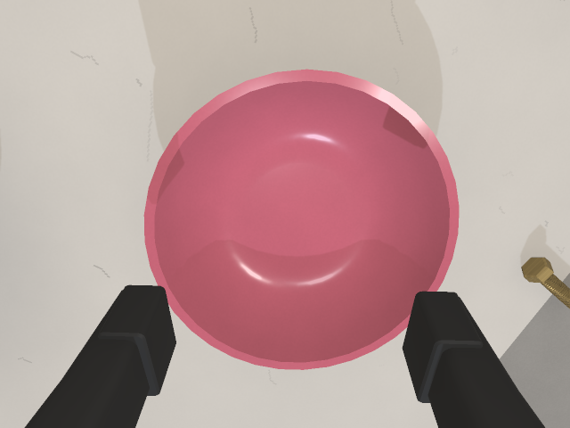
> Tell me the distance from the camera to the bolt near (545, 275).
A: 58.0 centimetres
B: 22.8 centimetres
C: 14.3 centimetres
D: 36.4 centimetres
C
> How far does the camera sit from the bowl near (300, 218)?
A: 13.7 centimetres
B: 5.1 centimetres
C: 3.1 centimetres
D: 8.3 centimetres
A
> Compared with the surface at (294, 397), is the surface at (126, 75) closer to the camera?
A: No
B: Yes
B
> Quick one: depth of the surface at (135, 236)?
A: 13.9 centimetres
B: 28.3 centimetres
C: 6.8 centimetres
A
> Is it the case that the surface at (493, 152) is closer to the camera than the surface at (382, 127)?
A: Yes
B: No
B
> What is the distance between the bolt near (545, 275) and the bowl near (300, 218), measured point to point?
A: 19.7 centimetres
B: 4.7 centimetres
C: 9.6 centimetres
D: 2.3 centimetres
C
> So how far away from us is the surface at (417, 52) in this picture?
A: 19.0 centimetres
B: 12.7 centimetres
B
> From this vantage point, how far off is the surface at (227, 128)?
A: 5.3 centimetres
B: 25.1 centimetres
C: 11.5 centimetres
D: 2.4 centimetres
C
